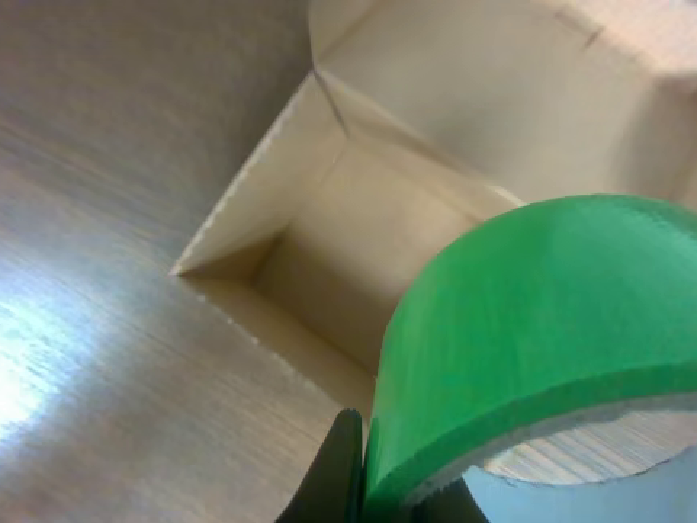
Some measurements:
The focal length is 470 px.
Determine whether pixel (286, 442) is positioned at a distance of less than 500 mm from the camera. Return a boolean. True
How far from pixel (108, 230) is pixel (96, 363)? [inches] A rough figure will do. 4 in
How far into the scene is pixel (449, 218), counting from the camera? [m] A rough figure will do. 0.33 m
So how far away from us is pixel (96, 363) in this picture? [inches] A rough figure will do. 15 in
